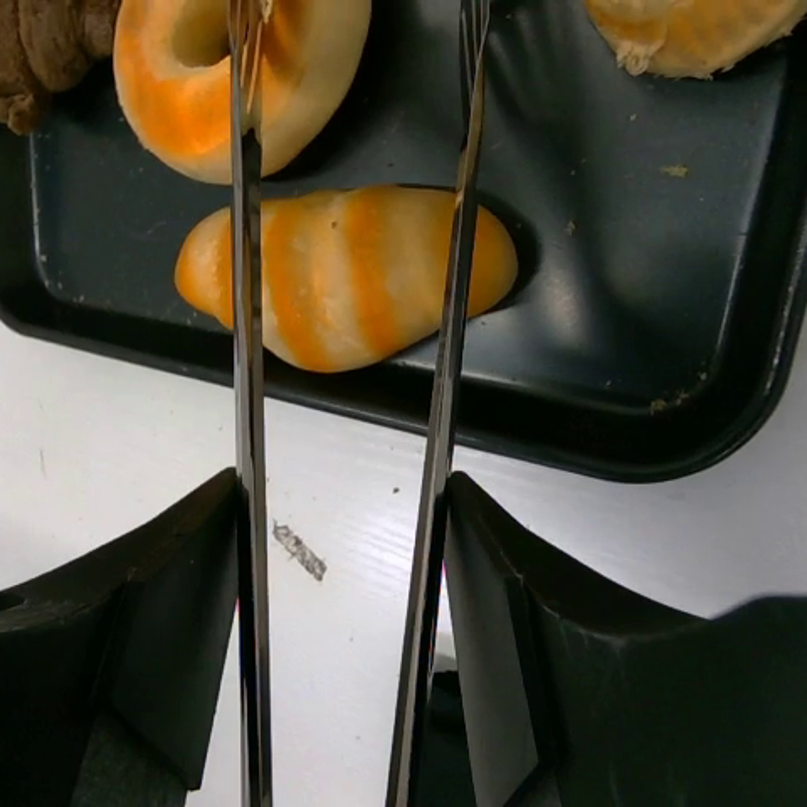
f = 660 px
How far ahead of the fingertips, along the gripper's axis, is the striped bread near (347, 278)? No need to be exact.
8 cm.
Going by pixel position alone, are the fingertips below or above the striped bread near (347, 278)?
Below.
